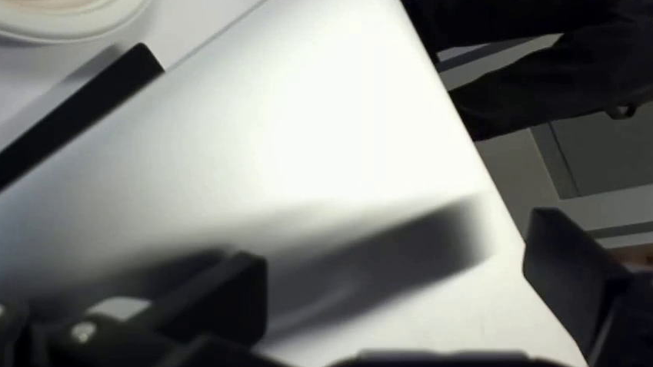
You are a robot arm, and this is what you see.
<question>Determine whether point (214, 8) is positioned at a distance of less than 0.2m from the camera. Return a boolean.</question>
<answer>false</answer>
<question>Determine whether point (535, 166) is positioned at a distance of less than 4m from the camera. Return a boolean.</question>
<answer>true</answer>
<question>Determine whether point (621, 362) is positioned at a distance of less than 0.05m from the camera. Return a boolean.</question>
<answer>false</answer>
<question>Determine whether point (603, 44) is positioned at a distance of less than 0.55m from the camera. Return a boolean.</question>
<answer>false</answer>
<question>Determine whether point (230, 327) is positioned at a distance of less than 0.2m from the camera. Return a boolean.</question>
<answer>true</answer>
